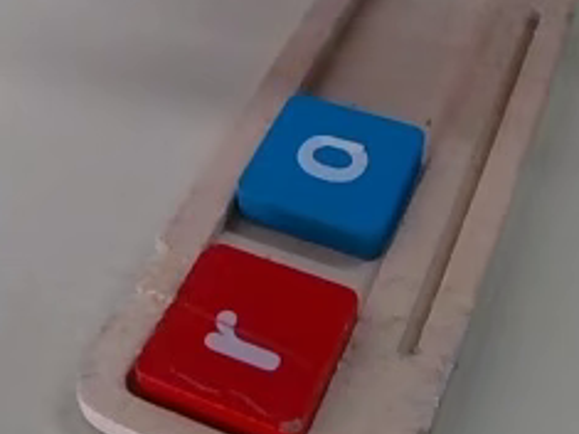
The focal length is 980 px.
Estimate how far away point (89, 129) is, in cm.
22.4
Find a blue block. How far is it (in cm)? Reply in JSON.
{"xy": [328, 173], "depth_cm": 20.0}
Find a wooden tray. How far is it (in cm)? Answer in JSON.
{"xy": [434, 30], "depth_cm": 24.2}
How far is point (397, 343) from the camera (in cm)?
17.7
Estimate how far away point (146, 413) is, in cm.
16.8
